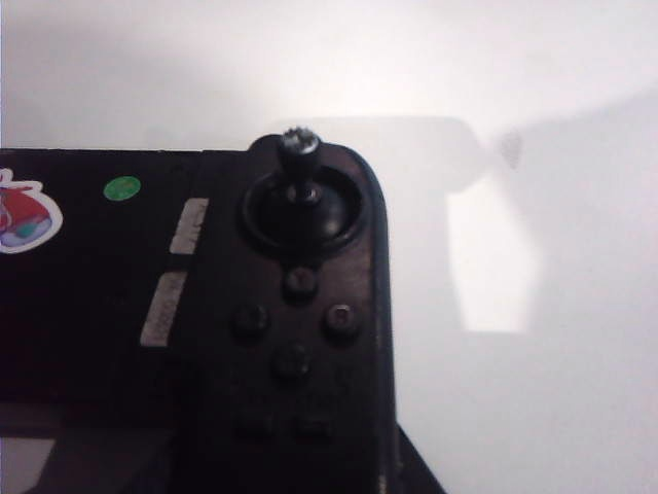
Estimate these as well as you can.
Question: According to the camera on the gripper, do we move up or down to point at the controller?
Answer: up

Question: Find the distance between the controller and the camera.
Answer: 0.094 metres

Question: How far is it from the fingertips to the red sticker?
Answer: 0.087 metres

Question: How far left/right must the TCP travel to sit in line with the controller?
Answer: left: 0.019 metres

